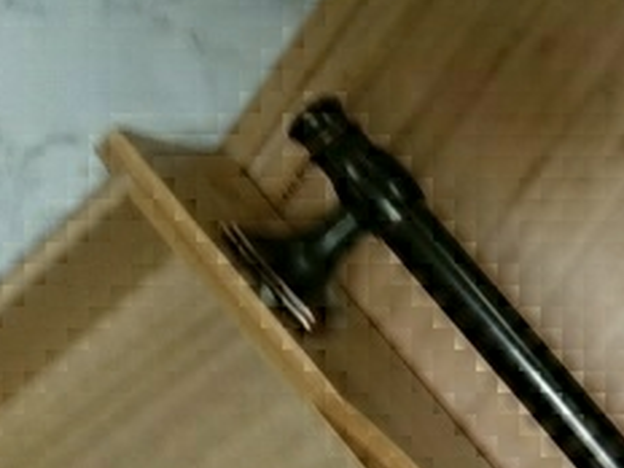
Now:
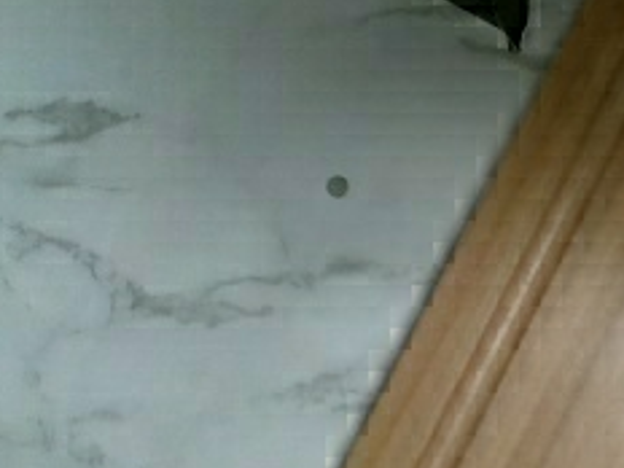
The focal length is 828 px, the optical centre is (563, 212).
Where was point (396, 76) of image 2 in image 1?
out of view
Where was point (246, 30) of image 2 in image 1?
out of view
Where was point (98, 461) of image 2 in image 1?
[167, 26]
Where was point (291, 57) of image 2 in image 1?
out of view
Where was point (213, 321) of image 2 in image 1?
out of view
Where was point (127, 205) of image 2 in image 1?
out of view
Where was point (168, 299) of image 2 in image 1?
out of view
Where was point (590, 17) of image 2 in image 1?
out of view
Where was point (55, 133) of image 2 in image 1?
out of view
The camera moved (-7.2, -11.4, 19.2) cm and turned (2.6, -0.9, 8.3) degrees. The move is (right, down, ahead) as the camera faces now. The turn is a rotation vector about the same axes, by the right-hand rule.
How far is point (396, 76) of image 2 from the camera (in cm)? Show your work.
Match in image 1: out of view, so can't triangulate
Depth ~ 23.5 cm
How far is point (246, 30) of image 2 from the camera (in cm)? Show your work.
Match in image 1: out of view, so can't triangulate
Depth ~ 23.9 cm
